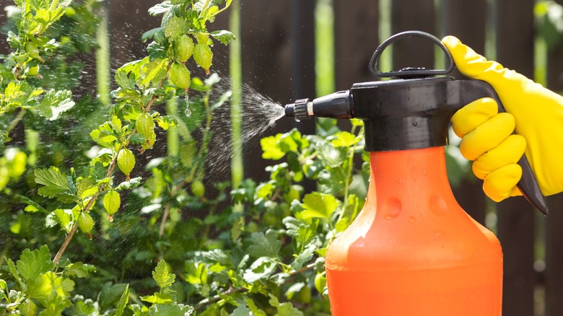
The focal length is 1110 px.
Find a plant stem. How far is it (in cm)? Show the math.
Pixel: (97, 192)
Endpoints: (54, 268), (162, 81)
Apparent size = sqrt((162 - 54)^2 + (268 - 81)^2) = 216 px
Real size ≈ 18.4 cm
Distance from the camera = focal length * real size / apparent size = 1110 * 18.4 / 216 = 94.6 cm
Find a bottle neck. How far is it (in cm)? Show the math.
Pixel: (409, 177)
Endpoints: (371, 177), (447, 176)
Apparent size = sqrt((447 - 371)^2 + (177 - 176)^2) = 76 px
Real size ≈ 6.5 cm
Distance from the camera = focal length * real size / apparent size = 1110 * 6.5 / 76 = 94.9 cm
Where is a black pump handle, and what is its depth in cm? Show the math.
Pixel: (527, 174)
Endpoints: (467, 80), (546, 214)
Apparent size = sqrt((546 - 467)^2 + (214 - 80)^2) = 156 px
Real size ≈ 13.9 cm
Distance from the camera = focal length * real size / apparent size = 1110 * 13.9 / 156 = 98.9 cm
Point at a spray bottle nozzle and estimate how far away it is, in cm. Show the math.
Pixel: (323, 107)
Endpoints: (285, 111), (353, 104)
Apparent size = sqrt((353 - 285)^2 + (111 - 104)^2) = 68 px
Real size ≈ 6.0 cm
Distance from the camera = focal length * real size / apparent size = 1110 * 6.0 / 68 = 97.9 cm
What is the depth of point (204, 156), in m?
1.245
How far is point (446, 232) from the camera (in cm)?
93.3
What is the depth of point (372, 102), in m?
0.951
